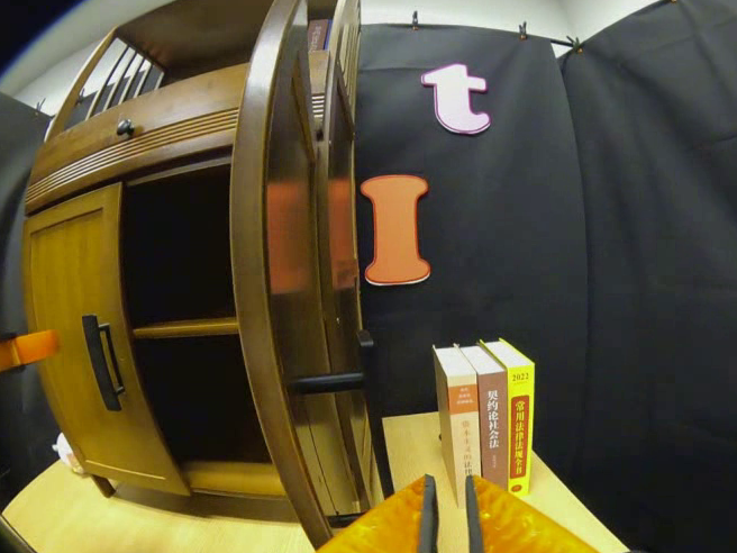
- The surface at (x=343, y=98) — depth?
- roughly 54 centimeters
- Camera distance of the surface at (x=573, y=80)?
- roughly 99 centimeters
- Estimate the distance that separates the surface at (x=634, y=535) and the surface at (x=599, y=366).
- roughly 69 centimeters
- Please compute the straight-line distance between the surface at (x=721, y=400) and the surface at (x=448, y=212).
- roughly 92 centimeters
